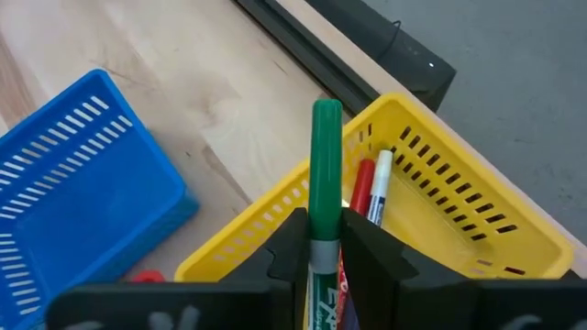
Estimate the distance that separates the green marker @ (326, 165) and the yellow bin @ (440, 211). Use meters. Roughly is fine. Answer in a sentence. The distance separating the green marker @ (326, 165) and the yellow bin @ (440, 211) is roughly 0.12 m.
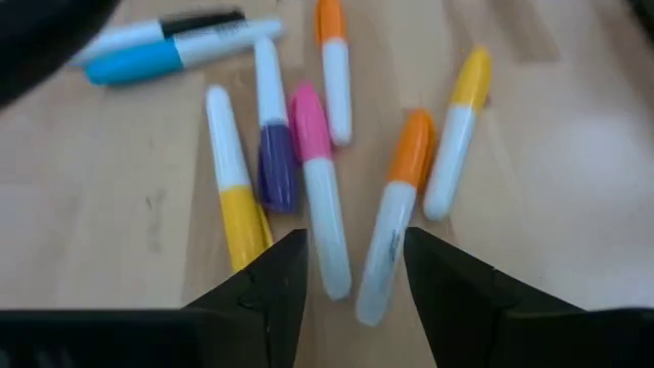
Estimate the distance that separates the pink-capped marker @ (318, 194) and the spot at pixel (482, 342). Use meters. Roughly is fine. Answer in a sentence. The distance separating the pink-capped marker @ (318, 194) and the spot at pixel (482, 342) is roughly 0.07 m.
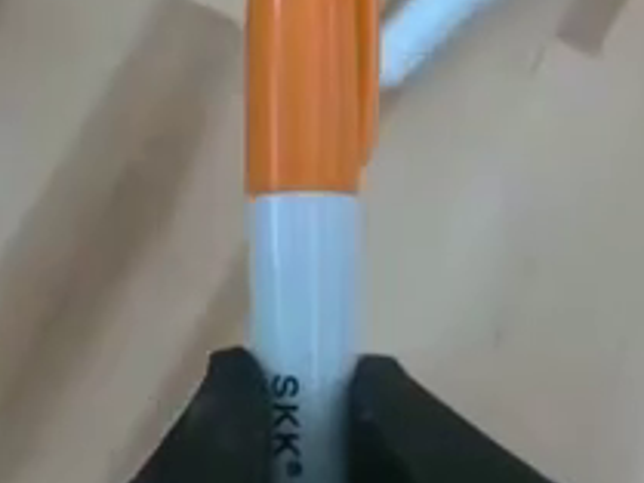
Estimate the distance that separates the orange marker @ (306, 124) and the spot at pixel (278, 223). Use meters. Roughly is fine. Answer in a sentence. The distance separating the orange marker @ (306, 124) and the spot at pixel (278, 223) is roughly 0.01 m.
